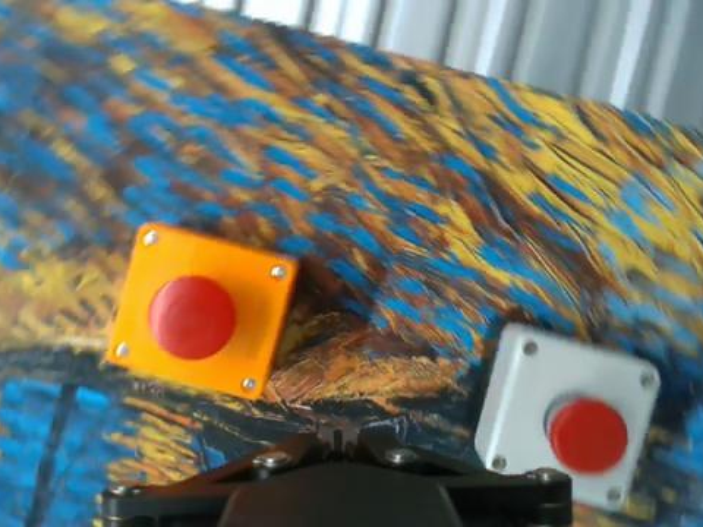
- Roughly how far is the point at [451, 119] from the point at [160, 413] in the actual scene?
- 24 cm.
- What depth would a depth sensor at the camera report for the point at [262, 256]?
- 32 cm.
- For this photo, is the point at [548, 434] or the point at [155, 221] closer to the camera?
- The point at [548, 434].
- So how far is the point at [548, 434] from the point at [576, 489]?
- 4 cm.
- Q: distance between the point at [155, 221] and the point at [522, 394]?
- 22 cm.
